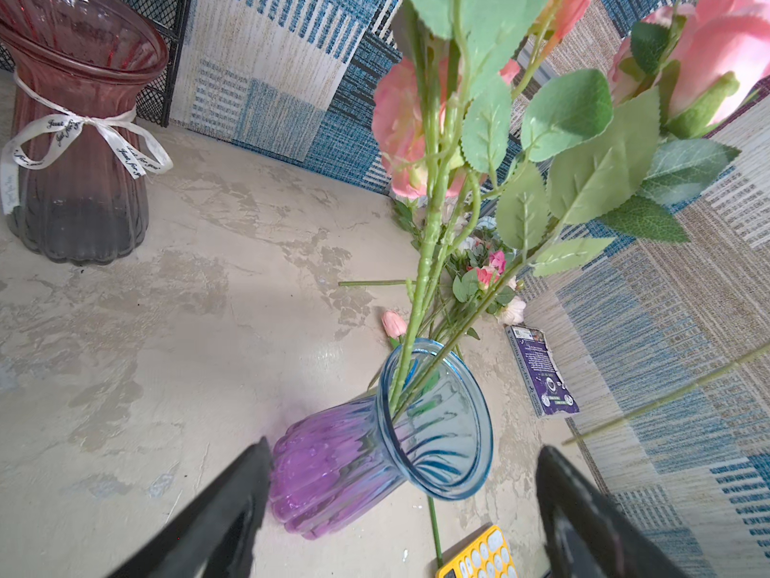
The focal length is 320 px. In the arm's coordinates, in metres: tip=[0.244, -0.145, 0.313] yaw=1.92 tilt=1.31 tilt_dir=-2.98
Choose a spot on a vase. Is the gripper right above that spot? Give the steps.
Vase: pixel (346, 456)
Spot straight below the gripper: (191, 574)
Offset right in the image ≈ 0.058 m
Offset up in the image ≈ 0.056 m
Image right, in the arm's axes = (cos(yaw), sin(yaw)) = (cos(1.92), sin(1.92)) = (-0.342, 0.940)
Image up, in the arm's axes = (-sin(yaw), cos(yaw)) = (-0.940, -0.342)
Move = offset right * image right + offset up * image up = 0.058 * (-0.342, 0.940) + 0.056 * (-0.940, -0.342) = (-0.072, 0.035) m
Target = tip + move = (0.244, -0.145) + (-0.072, 0.035) = (0.172, -0.110) m
Length of the move = sqrt((-0.072)^2 + 0.035^2) = 0.080 m
Lined up (within 0.02 m)? 0.080 >= 0.02, so no
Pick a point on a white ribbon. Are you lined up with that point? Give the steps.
White ribbon: pixel (67, 123)
Spot straight below the gripper: (191, 574)
Offset right in the image ≈ -0.202 m
Offset up in the image ≈ 0.209 m
Image right, in the arm's axes = (cos(yaw), sin(yaw)) = (cos(1.92), sin(1.92)) = (-0.342, 0.940)
Image up, in the arm's axes = (-sin(yaw), cos(yaw)) = (-0.940, -0.342)
Move = offset right * image right + offset up * image up = -0.202 * (-0.342, 0.940) + 0.209 * (-0.940, -0.342) = (-0.127, -0.261) m
Target = tip + move = (0.244, -0.145) + (-0.127, -0.261) = (0.117, -0.406) m
Length of the move = sqrt((-0.127)^2 + (-0.261)^2) = 0.290 m
Lined up (within 0.02 m)? 0.290 >= 0.02, so no
